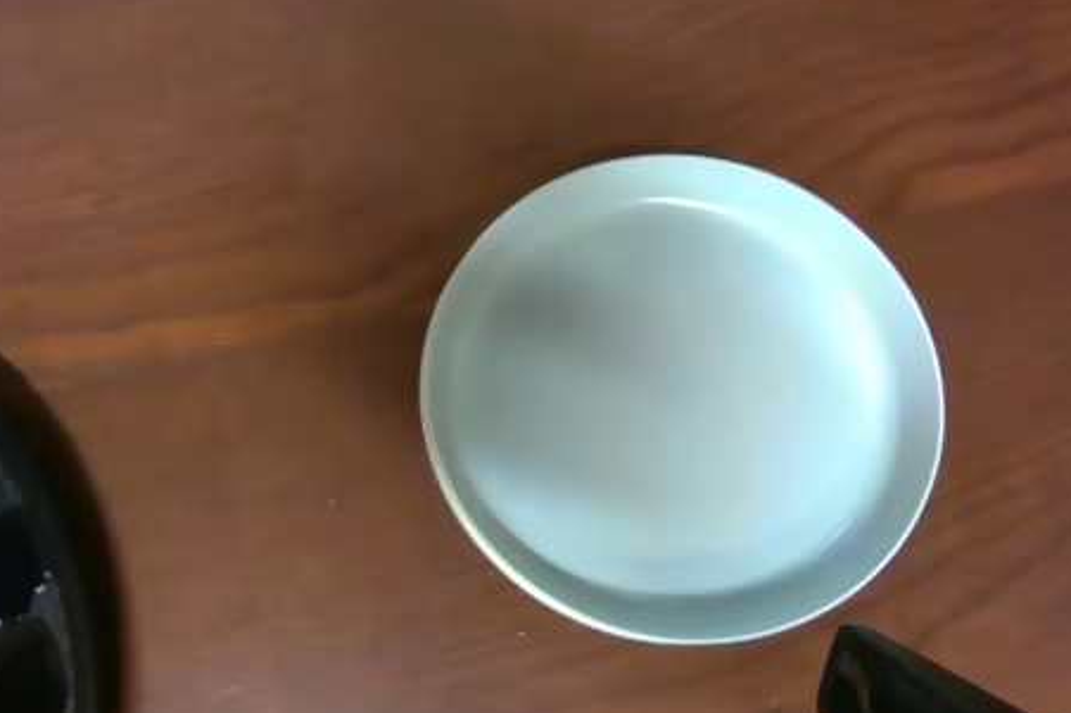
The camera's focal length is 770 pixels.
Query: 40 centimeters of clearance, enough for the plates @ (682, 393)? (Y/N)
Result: Y
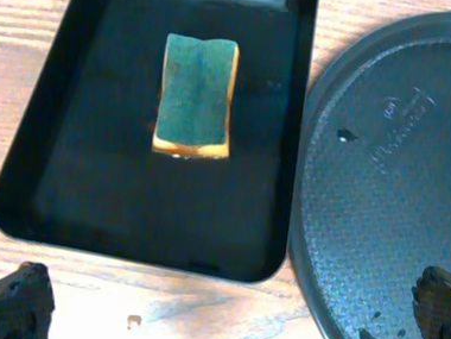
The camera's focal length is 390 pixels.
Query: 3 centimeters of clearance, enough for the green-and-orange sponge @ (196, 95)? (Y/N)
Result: N
